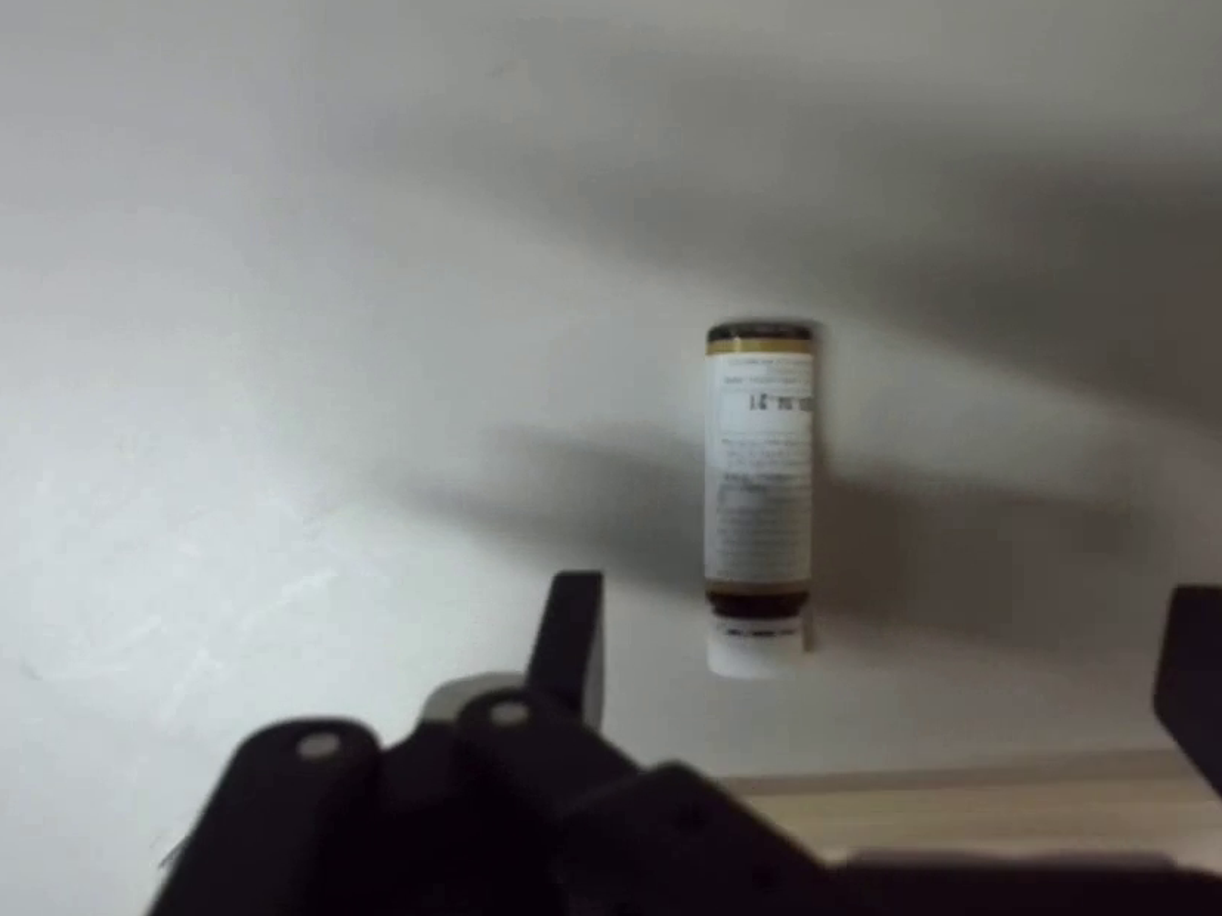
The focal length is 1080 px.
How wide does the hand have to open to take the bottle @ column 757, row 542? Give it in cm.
About 2.4 cm

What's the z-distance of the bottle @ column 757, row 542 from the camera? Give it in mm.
About 251 mm

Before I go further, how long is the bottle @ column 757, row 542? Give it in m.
About 0.083 m

